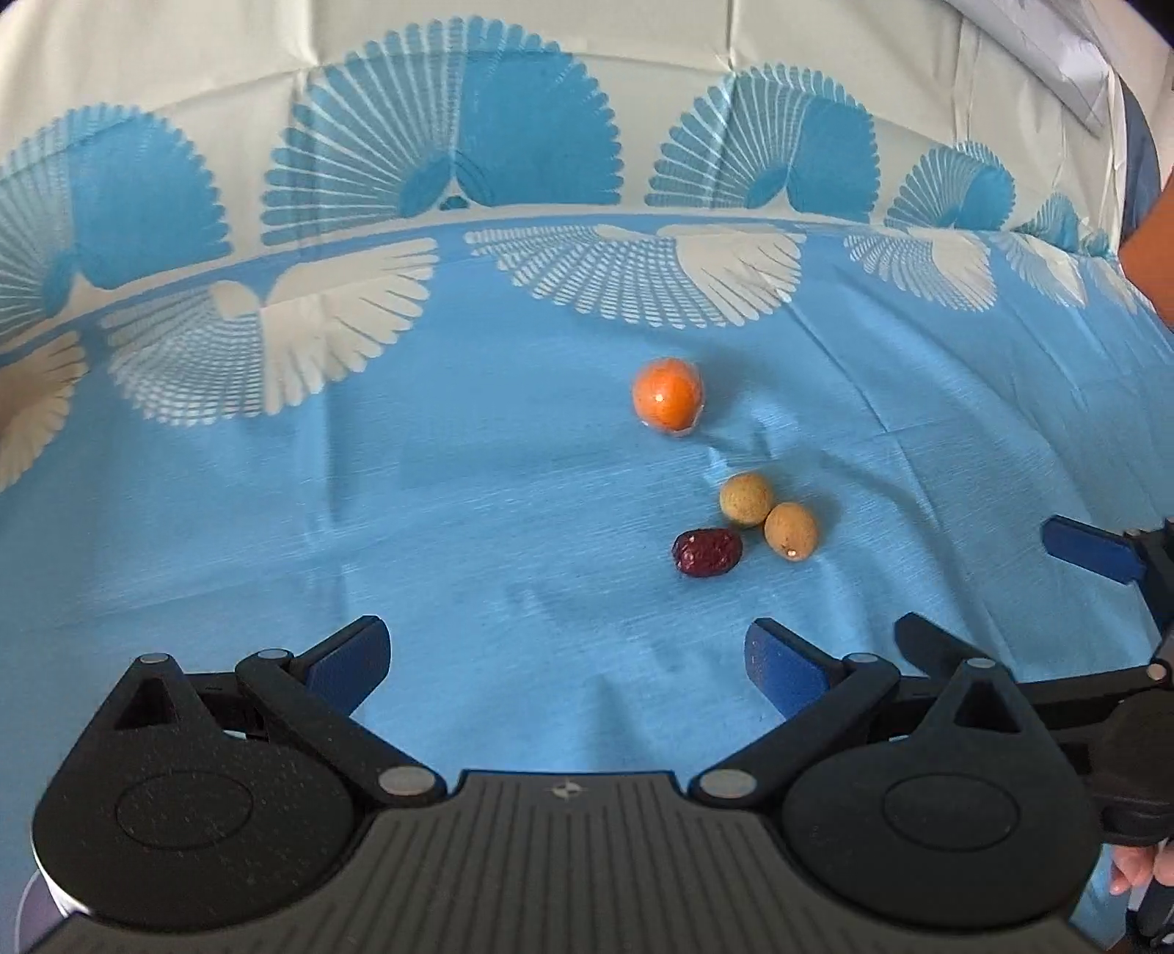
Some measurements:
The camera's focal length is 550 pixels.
To pick up the wrinkled dark red date, how wide is it across in centimeters?
=> 2.1
How far apart, point to point, are the wrinkled dark red date located at 711,551 and the small pale round fruit located at 792,534 in centimeters?
=> 4.1
Estimate the distance between the camera and the wrinkled dark red date. (in centimeters)
=> 23.3
Estimate the distance between the camera and the small pale round fruit located at 792,534. (in centimeters)
=> 23.6
